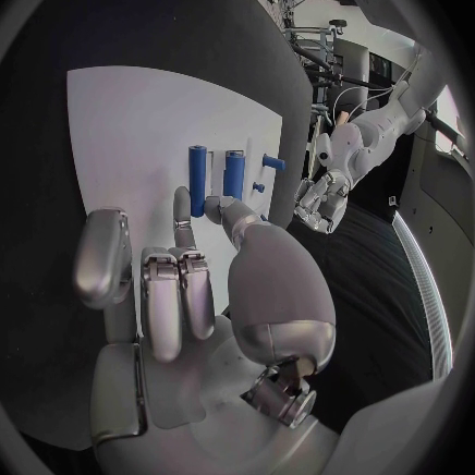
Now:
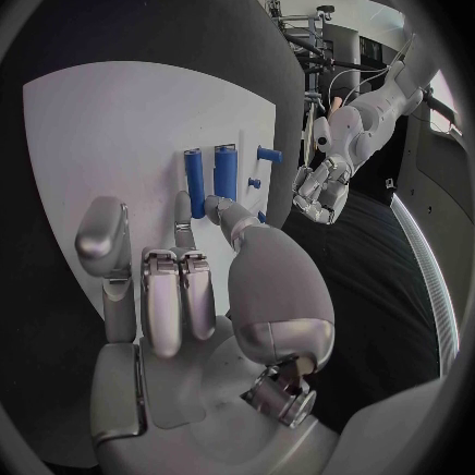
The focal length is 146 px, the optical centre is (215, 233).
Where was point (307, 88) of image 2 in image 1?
[315, 101]
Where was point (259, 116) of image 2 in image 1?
[266, 126]
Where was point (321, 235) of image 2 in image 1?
[321, 246]
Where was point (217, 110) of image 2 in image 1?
[229, 119]
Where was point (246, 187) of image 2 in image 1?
[251, 191]
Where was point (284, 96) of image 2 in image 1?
[291, 109]
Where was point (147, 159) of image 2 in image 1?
[169, 155]
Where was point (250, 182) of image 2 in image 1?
[254, 186]
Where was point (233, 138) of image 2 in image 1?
[242, 145]
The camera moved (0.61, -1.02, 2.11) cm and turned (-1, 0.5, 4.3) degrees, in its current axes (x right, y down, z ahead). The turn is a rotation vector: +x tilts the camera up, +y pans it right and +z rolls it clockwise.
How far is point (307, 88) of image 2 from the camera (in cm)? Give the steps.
Match in image 1: (315, 101)
Lens distortion: too large to triangulate
Depth by eye ≈ 91.5 cm
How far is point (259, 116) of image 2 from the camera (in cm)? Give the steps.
Match in image 1: (266, 126)
Lens distortion: too large to triangulate
Depth by eye ≈ 22.5 cm
